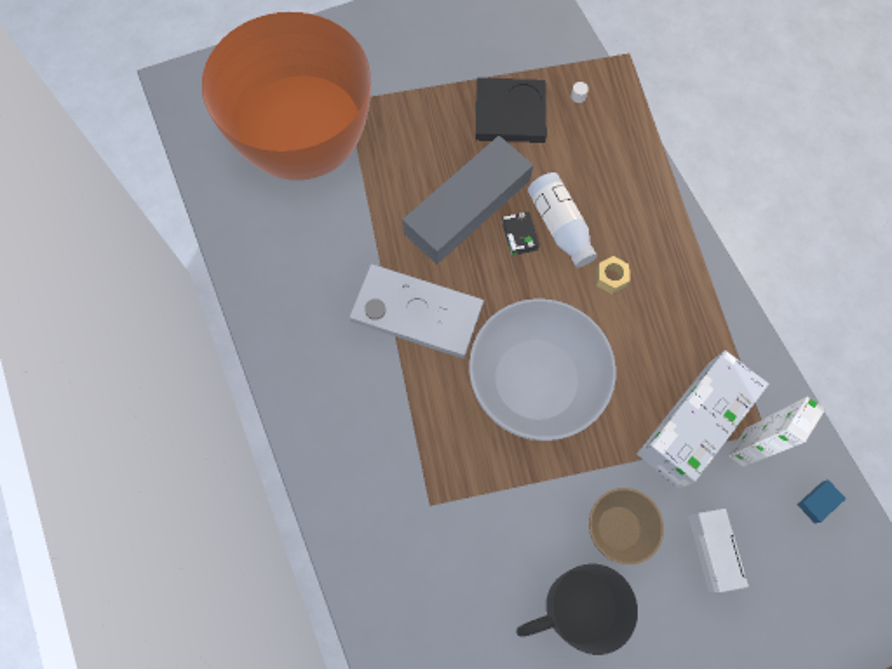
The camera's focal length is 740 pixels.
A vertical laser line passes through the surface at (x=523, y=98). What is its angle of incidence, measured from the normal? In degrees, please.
1°.
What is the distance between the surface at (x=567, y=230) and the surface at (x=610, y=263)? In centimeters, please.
7 centimetres.
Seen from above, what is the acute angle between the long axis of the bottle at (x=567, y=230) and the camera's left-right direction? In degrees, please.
66°.
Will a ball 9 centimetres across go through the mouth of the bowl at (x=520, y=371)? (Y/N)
Y.
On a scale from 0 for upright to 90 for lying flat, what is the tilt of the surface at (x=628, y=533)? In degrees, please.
89°.
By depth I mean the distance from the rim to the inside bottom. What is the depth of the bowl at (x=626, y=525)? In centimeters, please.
3 centimetres.
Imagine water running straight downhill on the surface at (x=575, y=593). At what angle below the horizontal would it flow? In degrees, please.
0°.
